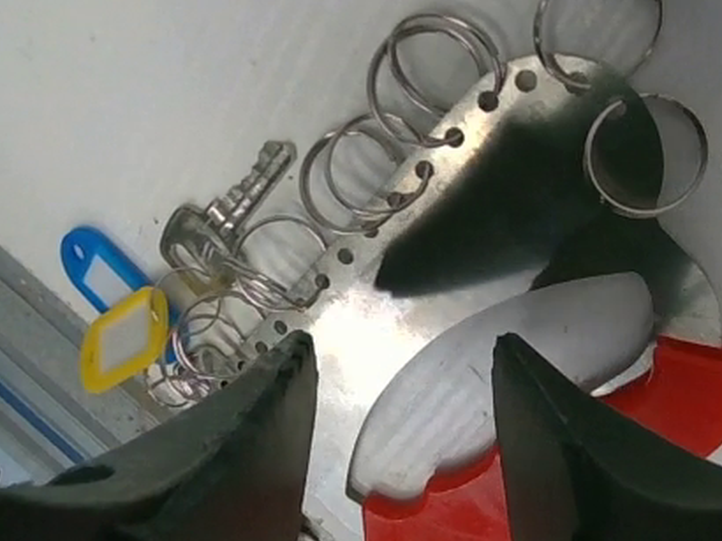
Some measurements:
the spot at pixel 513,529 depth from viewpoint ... 124 mm
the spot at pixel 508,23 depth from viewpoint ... 131 mm
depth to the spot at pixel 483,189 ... 143 mm
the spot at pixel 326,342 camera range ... 178 mm
